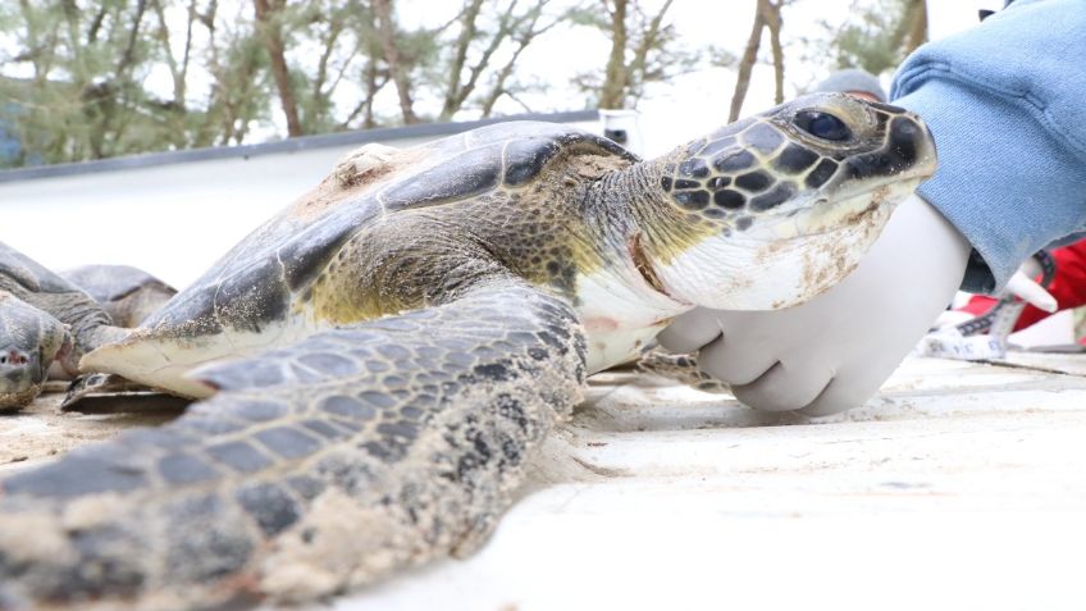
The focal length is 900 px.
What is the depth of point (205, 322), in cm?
36.0
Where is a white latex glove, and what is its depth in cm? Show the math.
Location: (834, 324)
Edges: (724, 381), (967, 255)
Size in the image = sqrt((967 - 724)**2 + (381 - 255)**2) = 274 px
True size ~ 11.0 cm
Distance = focal length * true size / size in the image = 900 * 11.0 / 274 = 36.1 cm
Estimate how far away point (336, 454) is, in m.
0.174
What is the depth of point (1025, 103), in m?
0.370
